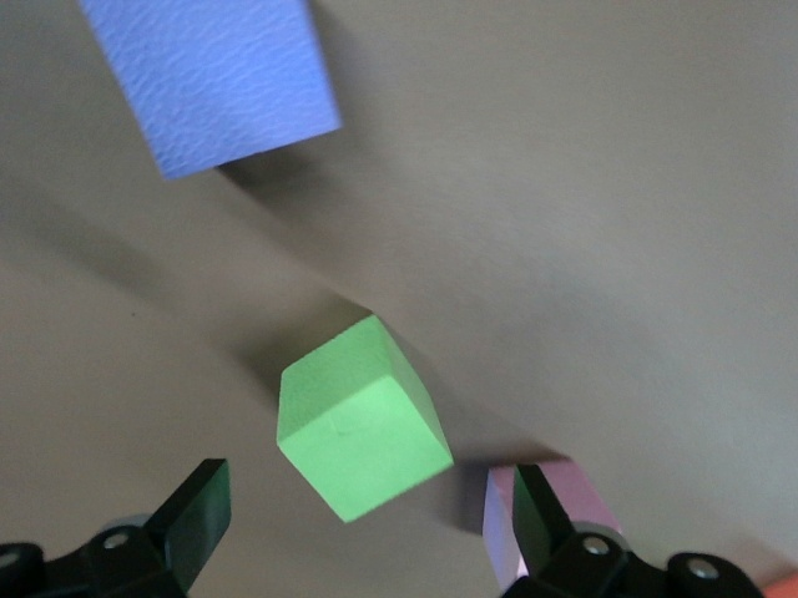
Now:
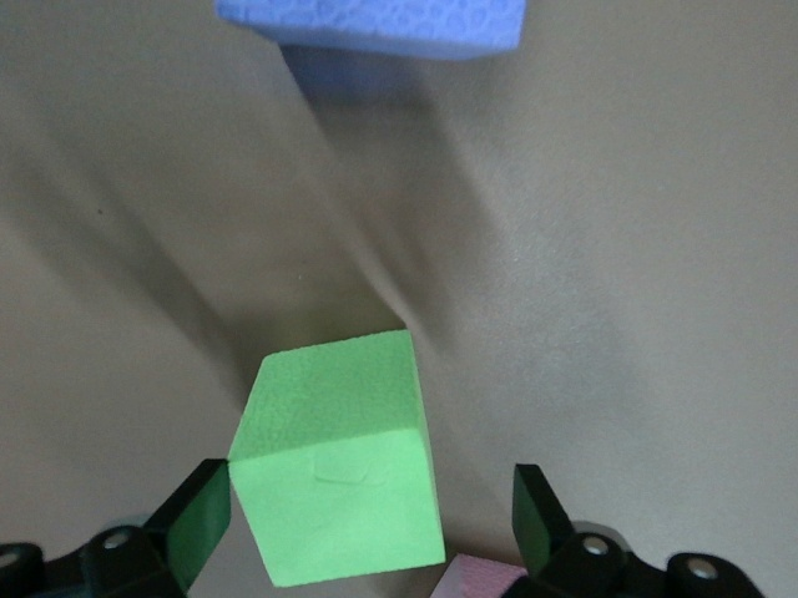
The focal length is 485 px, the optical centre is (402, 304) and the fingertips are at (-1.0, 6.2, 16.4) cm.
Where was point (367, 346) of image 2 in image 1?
[348, 337]
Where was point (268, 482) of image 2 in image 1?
[309, 447]
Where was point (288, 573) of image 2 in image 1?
[350, 509]
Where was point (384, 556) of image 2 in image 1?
[409, 473]
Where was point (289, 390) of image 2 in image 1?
[304, 385]
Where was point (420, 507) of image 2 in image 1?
[417, 428]
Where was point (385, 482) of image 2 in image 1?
[386, 419]
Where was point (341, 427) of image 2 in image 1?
[343, 394]
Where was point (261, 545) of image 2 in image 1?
[322, 493]
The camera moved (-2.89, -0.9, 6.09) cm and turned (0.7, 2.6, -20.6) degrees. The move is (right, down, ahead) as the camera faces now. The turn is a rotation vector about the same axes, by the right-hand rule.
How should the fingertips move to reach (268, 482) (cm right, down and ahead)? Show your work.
In image 1: (309, 447)
Lens distortion: small
With the camera's turn undone = (309, 447) rotated by (-0.7, -2.6, 20.6) degrees = (240, 409)
Shift in y = 409 − 482 = -73 px
Pixels from centre = 409 − 304 = 105 px
Depth = (focal length × move down − pixels from centre × move ahead) ÷ shift = (485 × (-0.9) − 105 × 6.09) ÷ (-73) = (-436.5 − 639.45) ÷ (-73) = -1075.95 ÷ (-73) = 14.7 cm
Right of the camera = (x − centre x) × depth ÷ focal length = (268 − 402) × 14.7 ÷ 485 = -4.1 cm
Down from the camera = (y − centre y) × depth ÷ focal length = (482 − 304) × 14.7 ÷ 485 = 5.4 cm
From the fingertips = (right, down, depth) − fingertips = (-4.1, 5.4, 14.7) − (-1.0, 6.2, 16.4) = (-3.1, -0.8, -1.7) cm
Is that point where the fingertips would close? maybe
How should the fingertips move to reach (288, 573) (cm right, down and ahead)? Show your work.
In image 1: (350, 509)
Lens distortion: small
With the camera's turn undone = (350, 509) rotated by (-0.7, -2.6, 20.6) degrees = (257, 482)
Shift in y = 482 − 573 = -91 px
Pixels from centre = 482 − 304 = 178 px
Depth = (focal length × move down − pixels from centre × move ahead) ÷ shift = (485 × (-0.9) − 178 × 6.09) ÷ (-91) = (-436.5 − 1084.02) ÷ (-91) = -1520.52 ÷ (-91) = 16.7 cm
Right of the camera ≈ -4.0 cm
Down from the camera ≈ 9.4 cm
From the fingertips = (right, down, depth) − fingertips = (-4.0, 9.4, 16.7) − (-1.0, 6.2, 16.4) = (-3.0, 3.2, 0.3) cm
Is that point where the fingertips would close? no
